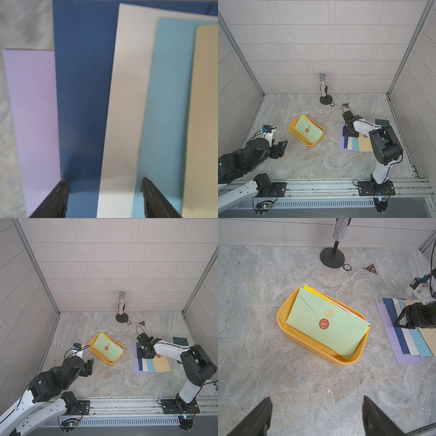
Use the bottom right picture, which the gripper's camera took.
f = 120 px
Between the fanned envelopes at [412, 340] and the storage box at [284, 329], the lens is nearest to the storage box.
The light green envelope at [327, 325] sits 13.6 inches from the camera.
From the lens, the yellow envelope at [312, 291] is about 13.7 inches away.
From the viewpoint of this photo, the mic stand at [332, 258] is 20.4 inches away.
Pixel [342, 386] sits 12.8 inches from the camera.
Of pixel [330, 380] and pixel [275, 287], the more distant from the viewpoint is pixel [275, 287].
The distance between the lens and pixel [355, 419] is 11.7 inches.
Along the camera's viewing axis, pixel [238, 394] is 10.4 inches out.
